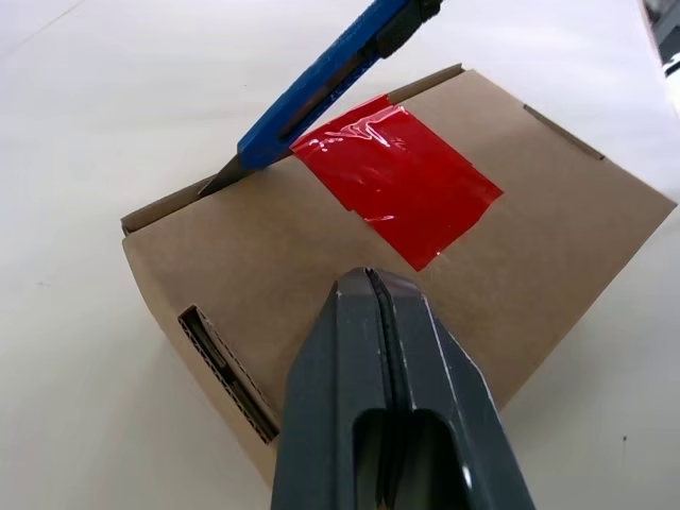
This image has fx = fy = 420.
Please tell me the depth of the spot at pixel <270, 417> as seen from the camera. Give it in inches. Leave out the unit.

3.3

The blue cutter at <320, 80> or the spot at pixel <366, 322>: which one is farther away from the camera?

blue cutter at <320, 80>

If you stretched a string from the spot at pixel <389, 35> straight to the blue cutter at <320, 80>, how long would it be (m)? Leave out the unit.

0.021

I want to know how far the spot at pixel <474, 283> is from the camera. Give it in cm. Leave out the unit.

11.3

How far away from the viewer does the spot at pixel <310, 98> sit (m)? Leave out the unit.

0.116

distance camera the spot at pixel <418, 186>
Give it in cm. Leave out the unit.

13.0

